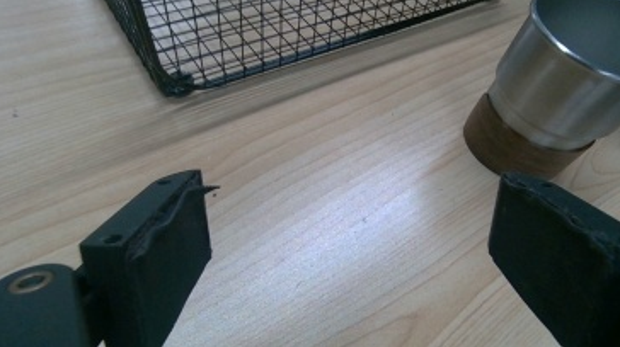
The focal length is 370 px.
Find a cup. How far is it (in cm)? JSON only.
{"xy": [590, 73], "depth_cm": 16.3}
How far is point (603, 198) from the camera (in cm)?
23.1
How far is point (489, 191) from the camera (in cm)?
22.2
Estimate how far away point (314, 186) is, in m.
0.207
